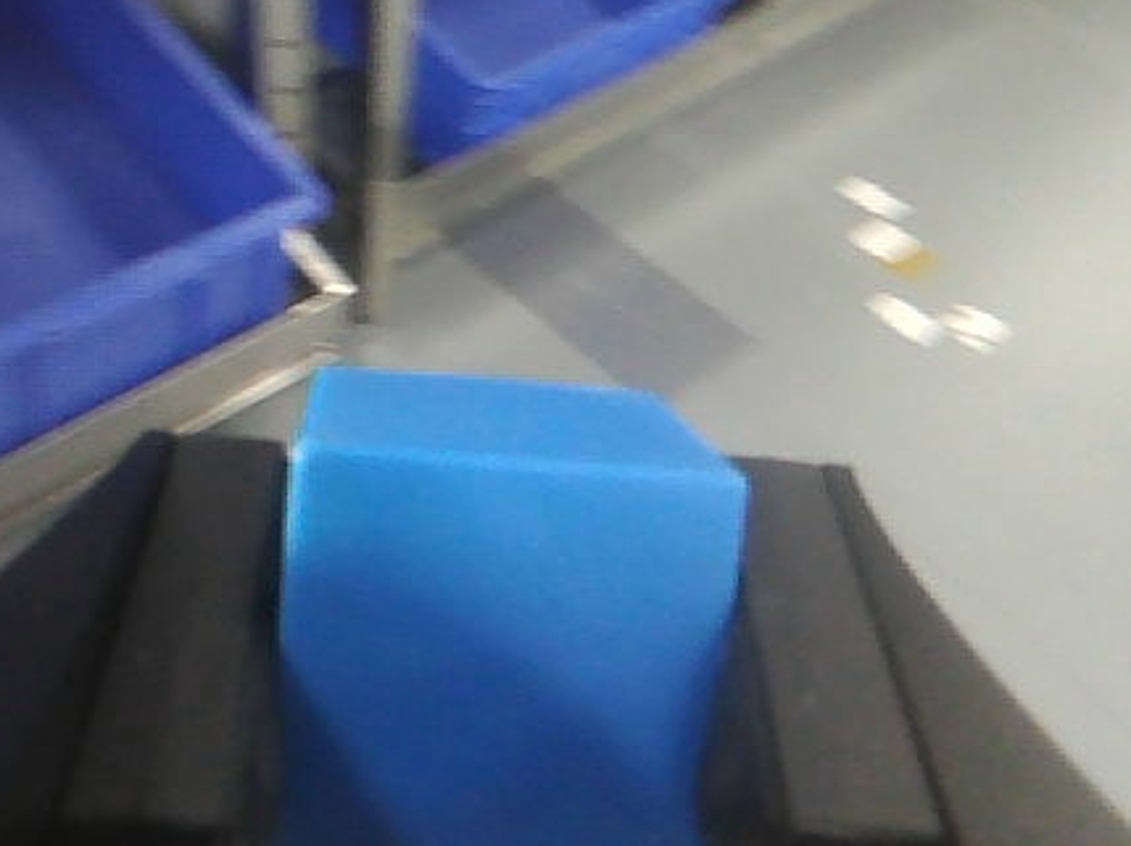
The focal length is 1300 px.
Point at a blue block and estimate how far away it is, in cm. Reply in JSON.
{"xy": [515, 549], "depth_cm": 9.9}
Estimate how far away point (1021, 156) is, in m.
1.553
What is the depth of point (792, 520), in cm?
10.4
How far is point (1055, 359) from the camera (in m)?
1.408
